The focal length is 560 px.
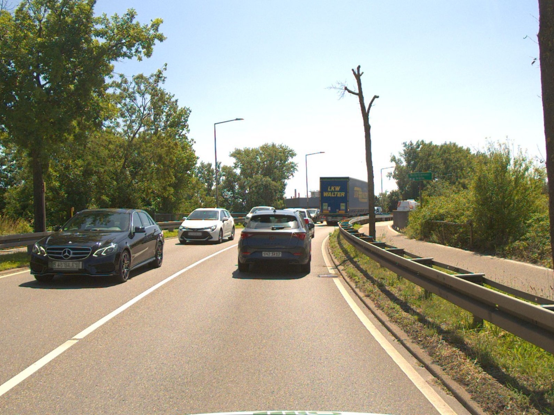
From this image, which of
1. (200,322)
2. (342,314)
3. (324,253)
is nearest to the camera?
(200,322)

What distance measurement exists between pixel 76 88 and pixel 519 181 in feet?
43.5

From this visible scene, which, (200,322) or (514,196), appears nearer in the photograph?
(200,322)

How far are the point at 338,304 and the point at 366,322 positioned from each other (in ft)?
4.88

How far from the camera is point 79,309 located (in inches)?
329

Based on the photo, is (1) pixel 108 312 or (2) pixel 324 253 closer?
(1) pixel 108 312

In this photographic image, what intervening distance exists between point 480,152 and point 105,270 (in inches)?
430

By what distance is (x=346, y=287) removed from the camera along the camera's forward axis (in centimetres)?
1058

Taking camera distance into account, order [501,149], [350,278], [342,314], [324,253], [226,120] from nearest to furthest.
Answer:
[342,314], [350,278], [501,149], [324,253], [226,120]

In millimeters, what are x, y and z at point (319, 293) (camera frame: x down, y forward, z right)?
(1489, 10176, 762)

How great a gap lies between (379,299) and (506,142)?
333 inches

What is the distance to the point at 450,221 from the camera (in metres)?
18.2

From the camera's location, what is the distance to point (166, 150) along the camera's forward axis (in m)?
33.3

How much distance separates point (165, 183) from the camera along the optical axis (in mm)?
34702

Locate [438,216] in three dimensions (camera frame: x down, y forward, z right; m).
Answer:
(0.31, 19.99, 5.73)

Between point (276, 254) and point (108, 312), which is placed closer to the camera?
point (108, 312)

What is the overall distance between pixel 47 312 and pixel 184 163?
30458 millimetres

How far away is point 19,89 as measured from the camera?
16159 mm

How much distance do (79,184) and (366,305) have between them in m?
22.4

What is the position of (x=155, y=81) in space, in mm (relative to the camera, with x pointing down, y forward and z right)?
(-7460, 34384, -7521)

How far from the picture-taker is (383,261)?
1029cm

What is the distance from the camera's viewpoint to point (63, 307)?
28.3 ft

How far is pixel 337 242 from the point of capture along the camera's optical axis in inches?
821
